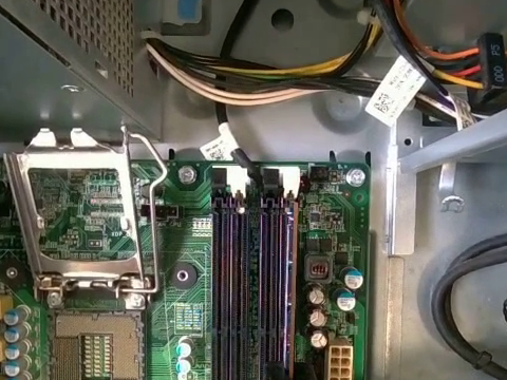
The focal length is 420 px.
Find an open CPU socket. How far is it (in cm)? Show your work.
Location: (96, 352)
Opposite edges: (53, 358), (143, 358)
Size in the image = 143 − 53 = 90 px
Physical size ≈ 3.9 cm
Distance = focal length × physical size ÷ size in the image = 420 × 3.9 ÷ 90 = 18.2 cm
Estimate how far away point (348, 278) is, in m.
0.174
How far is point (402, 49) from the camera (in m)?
0.137
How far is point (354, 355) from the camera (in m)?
0.185
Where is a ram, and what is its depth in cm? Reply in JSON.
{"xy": [288, 335], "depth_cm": 17.0}
